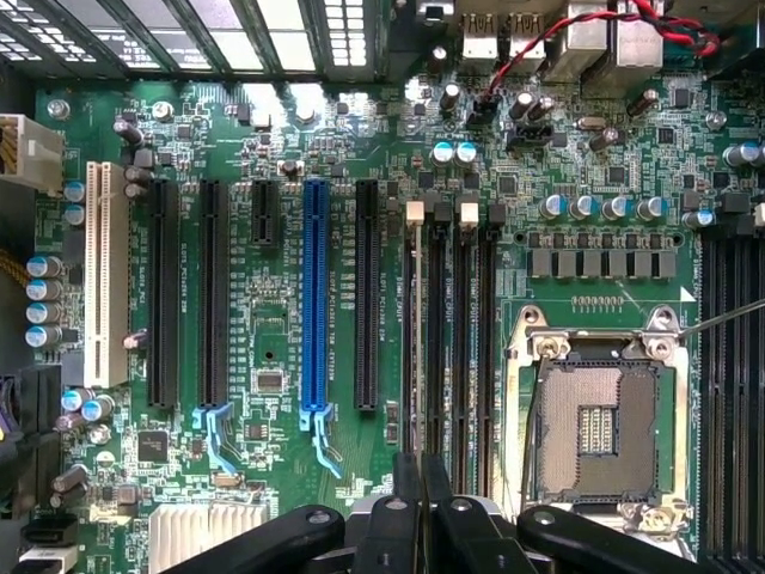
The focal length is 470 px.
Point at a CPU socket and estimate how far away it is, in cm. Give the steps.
Pixel: (598, 420)
Edge pixels: (506, 420), (687, 420)
Span in pixels = 687 − 506 = 181 px
True span ≈ 7.7 cm
Depth = focal length × true span ÷ span in pixels = 470 × 7.7 ÷ 181 = 20.0 cm
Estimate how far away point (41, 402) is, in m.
0.179
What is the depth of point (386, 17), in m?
0.154
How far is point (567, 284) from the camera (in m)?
0.194
